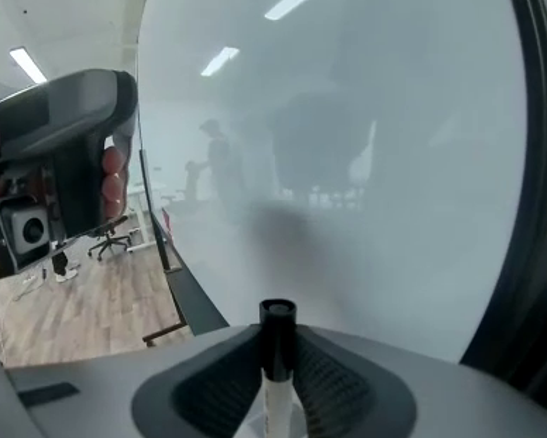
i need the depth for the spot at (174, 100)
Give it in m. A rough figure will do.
0.31 metres
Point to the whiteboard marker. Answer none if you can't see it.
(272, 385)
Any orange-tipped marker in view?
Nope
